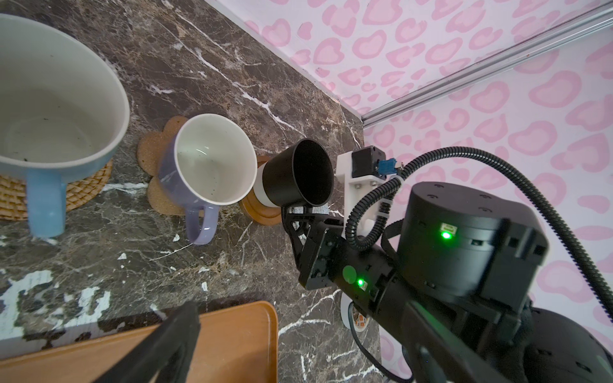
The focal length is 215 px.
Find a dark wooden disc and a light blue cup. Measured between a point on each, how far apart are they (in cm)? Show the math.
Dark wooden disc: at (260, 212), depth ≈ 34.3 cm
Light blue cup: at (49, 109), depth ≈ 19.6 cm
Offset in the image plane ≈ 19.5 cm
Depth offset = 34.3 - 19.6 = 14.7 cm
Straight-line distance = √(offset in the image plane² + depth offset²) = √(19.5² + 14.7²) = 24.4 cm
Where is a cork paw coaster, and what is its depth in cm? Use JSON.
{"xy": [154, 155], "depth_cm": 25.3}
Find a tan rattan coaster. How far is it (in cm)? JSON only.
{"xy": [84, 192], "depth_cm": 20.7}
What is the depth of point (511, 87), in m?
0.502
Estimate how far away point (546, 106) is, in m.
0.460
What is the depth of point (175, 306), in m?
0.249
